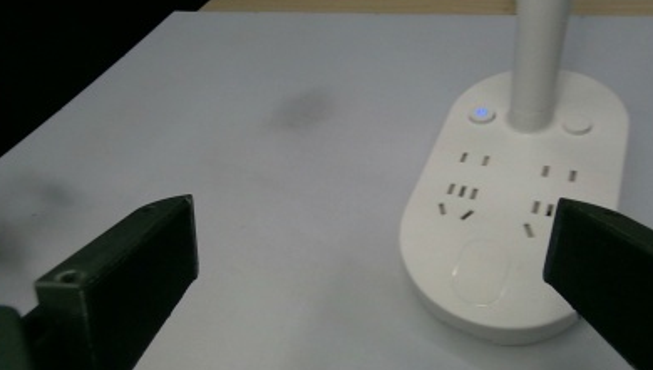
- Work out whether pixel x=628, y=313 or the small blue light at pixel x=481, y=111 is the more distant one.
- The small blue light at pixel x=481, y=111.
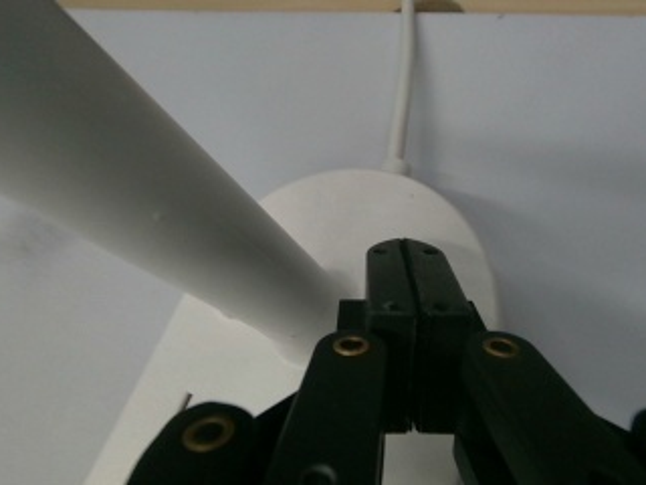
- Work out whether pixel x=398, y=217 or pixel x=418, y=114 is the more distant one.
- Pixel x=418, y=114.
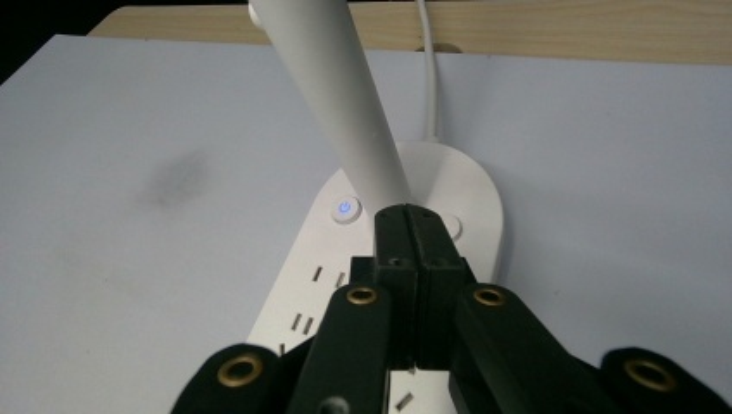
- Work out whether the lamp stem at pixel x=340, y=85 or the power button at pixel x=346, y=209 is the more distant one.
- The power button.
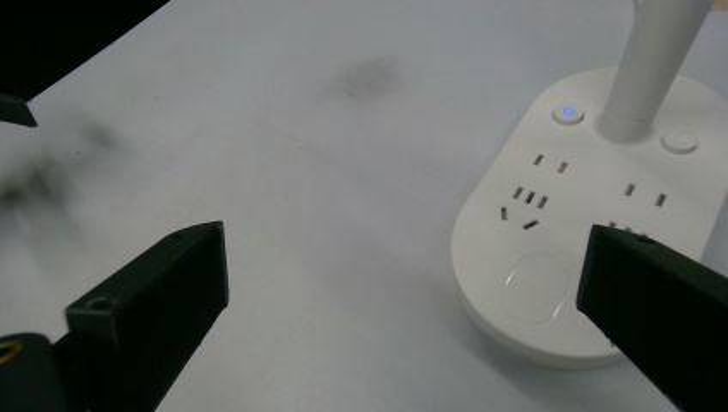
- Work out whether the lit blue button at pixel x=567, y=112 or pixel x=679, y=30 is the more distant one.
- The lit blue button at pixel x=567, y=112.
